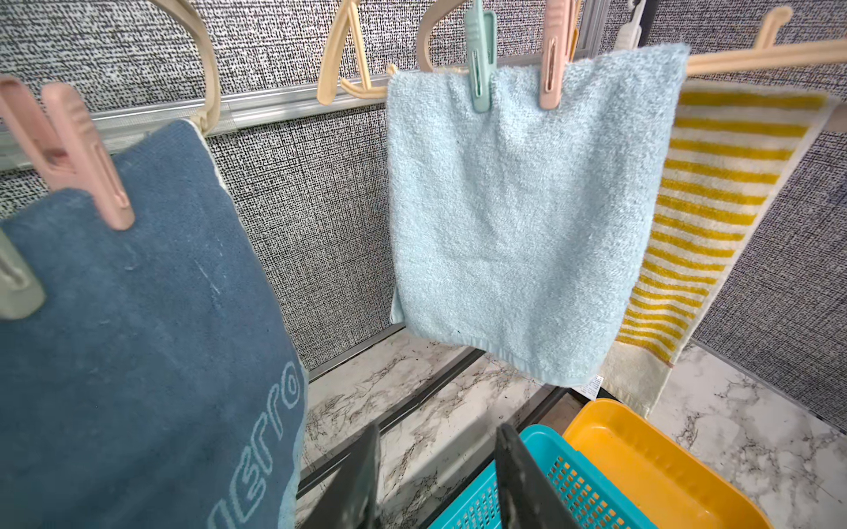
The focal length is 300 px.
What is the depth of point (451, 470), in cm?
47.2
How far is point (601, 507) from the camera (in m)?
0.37
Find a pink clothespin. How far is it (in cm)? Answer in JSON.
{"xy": [551, 61], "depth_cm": 18.9}
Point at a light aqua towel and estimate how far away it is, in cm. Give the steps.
Pixel: (525, 190)
Endpoints: (537, 67), (544, 381)
Apparent span = sqrt((544 - 537)^2 + (381 - 67)^2) = 314 px
Physical span: about 25.0 cm
Distance from the camera = focal length * physical span / apparent span = 300 * 25.0 / 314 = 23.9 cm
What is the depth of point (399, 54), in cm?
46.7
